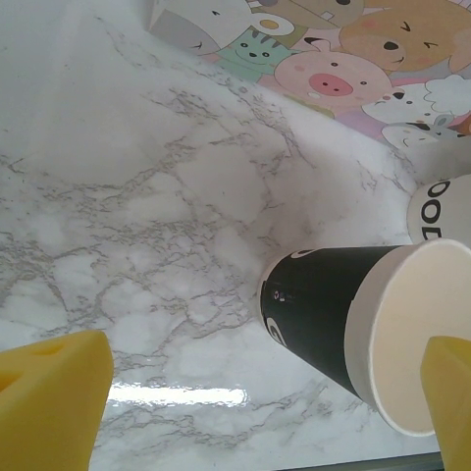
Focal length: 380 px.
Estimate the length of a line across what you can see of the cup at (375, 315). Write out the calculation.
True size ≈ 7.7 cm
Edges: (330, 377), (431, 241)
Apparent size = √((431 - 330)² + (377 - 241)²) = 169 px
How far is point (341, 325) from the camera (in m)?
0.163
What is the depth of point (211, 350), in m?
0.230
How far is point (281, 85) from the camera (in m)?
0.236
